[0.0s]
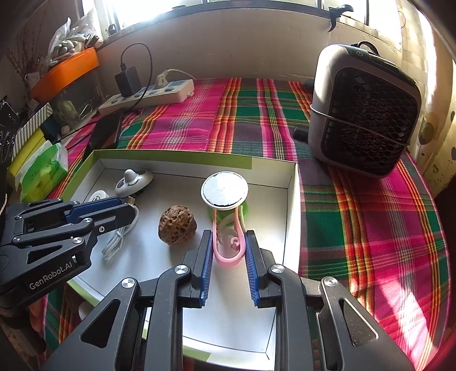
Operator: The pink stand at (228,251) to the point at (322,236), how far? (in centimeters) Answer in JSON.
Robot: {"estimate_cm": 8.2}
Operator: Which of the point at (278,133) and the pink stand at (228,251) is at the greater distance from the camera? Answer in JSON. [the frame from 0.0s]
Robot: {"estimate": "point at (278,133)"}
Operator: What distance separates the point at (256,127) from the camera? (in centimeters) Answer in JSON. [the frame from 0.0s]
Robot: {"estimate_cm": 22.3}
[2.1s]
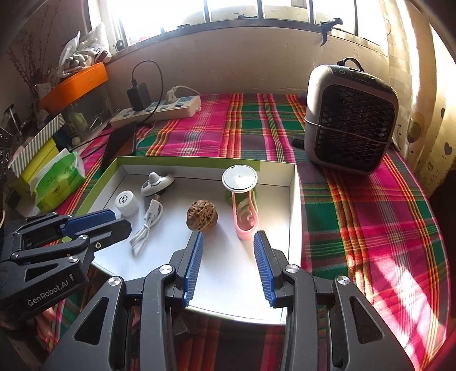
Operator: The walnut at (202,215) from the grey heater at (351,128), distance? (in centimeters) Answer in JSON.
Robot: {"estimate_cm": 18.3}
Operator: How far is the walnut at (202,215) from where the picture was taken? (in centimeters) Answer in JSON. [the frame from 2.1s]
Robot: {"estimate_cm": 15.3}
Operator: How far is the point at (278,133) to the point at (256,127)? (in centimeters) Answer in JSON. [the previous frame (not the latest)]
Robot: {"estimate_cm": 3.2}
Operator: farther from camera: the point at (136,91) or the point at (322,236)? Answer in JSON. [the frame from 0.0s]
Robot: {"estimate": "point at (136,91)"}
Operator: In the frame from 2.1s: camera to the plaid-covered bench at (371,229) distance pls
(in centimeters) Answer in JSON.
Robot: {"estimate_cm": 14.5}
